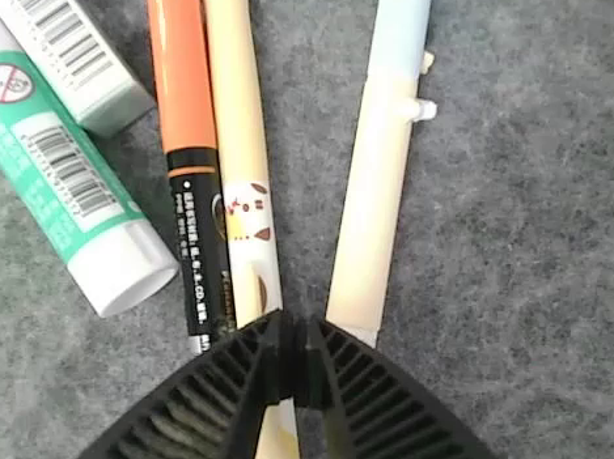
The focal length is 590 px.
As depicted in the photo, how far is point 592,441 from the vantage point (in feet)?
0.42

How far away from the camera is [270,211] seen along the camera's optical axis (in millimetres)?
139

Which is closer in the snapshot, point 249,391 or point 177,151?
point 249,391

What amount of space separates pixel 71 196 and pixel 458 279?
0.287 ft

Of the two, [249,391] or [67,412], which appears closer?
[249,391]

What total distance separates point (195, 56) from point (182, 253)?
4.6 centimetres

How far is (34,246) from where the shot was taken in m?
0.14

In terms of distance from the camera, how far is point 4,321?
5.60 inches

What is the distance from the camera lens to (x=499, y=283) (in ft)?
0.44

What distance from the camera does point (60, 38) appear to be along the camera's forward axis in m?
0.14

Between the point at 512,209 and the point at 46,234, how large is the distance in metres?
0.10

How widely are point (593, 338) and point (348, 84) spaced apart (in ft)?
0.27

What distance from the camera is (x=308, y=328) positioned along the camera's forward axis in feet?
0.42

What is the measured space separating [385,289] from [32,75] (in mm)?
93

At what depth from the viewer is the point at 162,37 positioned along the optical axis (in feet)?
0.46

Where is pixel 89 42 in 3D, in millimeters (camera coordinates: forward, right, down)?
(137, -49, -42)

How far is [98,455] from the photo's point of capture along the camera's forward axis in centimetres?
8.7

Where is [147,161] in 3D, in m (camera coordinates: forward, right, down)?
(0.146, -0.039, -0.016)

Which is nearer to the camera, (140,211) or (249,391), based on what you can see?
(249,391)

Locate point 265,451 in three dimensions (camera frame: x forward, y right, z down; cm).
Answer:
(12.9, -0.9, 4.8)
